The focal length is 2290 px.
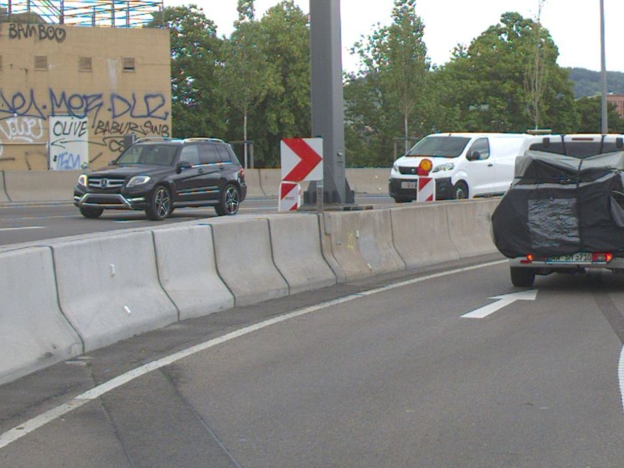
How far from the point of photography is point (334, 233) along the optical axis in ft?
88.6

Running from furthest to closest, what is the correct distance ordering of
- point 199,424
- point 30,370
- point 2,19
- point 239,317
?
point 2,19
point 239,317
point 30,370
point 199,424

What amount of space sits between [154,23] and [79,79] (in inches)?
112

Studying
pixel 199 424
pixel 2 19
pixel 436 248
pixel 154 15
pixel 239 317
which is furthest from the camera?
pixel 154 15

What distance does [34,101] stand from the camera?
58.6 m

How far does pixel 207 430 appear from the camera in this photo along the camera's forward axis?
13.1 meters

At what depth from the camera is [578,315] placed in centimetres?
2303

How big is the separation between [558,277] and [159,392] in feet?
40.0

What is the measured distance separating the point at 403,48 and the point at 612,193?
4729 centimetres

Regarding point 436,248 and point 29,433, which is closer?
point 29,433

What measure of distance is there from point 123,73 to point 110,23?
1368 mm

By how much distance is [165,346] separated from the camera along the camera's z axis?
1878cm

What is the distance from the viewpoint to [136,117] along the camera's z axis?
60.6 meters

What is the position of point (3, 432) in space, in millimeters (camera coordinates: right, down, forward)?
(-1736, 1113, 12975)

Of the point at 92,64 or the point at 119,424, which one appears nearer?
the point at 119,424

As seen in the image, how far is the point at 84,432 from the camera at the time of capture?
13016 millimetres

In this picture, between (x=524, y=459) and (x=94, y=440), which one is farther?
(x=94, y=440)

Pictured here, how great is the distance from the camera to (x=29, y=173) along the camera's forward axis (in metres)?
53.4

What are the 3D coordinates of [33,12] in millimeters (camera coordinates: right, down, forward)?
(-7139, -5642, 58856)

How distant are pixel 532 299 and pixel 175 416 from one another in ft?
38.5

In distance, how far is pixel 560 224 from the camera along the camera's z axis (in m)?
25.2

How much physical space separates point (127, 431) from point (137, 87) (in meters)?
47.9

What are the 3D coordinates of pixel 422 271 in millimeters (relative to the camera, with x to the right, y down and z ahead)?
(1456, 487, 30012)
